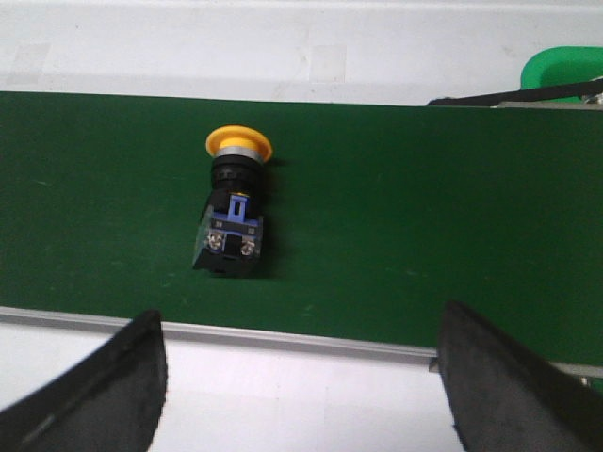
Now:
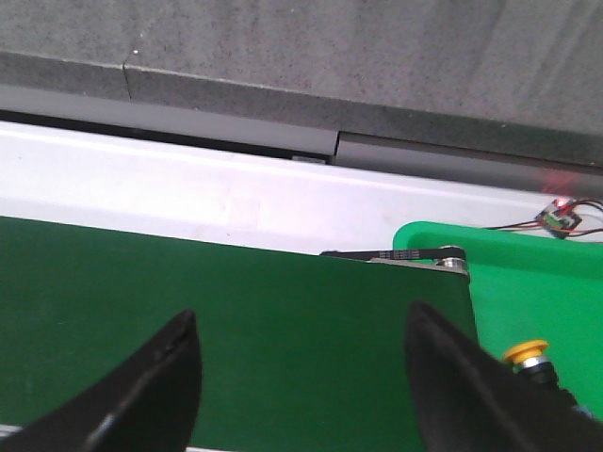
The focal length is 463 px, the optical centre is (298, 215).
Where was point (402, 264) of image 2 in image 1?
[541, 106]
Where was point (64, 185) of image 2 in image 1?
[127, 52]
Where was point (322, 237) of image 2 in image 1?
[427, 83]
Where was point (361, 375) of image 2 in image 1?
[492, 245]
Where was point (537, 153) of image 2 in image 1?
out of view
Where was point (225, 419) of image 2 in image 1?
[336, 298]
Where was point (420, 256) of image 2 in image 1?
[565, 93]
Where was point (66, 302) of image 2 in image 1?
[151, 183]
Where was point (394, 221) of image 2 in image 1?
[519, 52]
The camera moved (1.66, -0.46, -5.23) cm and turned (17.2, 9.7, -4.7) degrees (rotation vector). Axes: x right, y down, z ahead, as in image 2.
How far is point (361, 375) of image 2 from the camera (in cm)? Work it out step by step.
In image 1: (492, 245)
Lens distortion: small
Without the rotation = (492, 245) rotated by (-17.2, -9.7, 4.7) degrees = (406, 400)
Parallax in x = 406 − 361 = 45 px
Pixels from centre = 406 − 298 = 108 px
Depth = (focal length × move right − pixels from centre × move ahead) ÷ parallax = (463 × 1.66 − 108 × (-5.23)) ÷ 45 = (768.58 − (-564.84)) ÷ 45 = 1333.42 ÷ 45 = 29.6 cm
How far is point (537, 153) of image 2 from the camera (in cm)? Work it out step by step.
In image 1: out of view, so can't triangulate
Depth ≈ 47.6 cm
